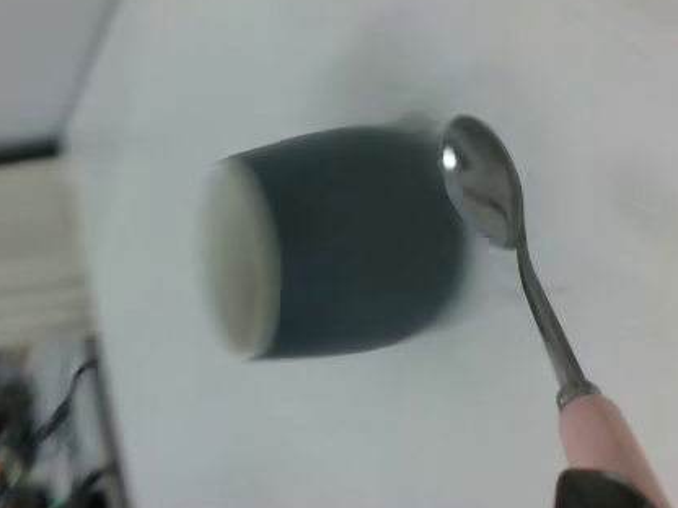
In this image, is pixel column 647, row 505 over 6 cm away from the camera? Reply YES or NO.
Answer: YES
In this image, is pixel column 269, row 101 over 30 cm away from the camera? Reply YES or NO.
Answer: YES
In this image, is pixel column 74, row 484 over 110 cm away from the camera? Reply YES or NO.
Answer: YES
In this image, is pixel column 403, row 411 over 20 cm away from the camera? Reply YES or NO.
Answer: YES
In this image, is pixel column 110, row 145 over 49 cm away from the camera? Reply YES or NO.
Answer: YES
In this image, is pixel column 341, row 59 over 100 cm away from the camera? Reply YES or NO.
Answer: NO
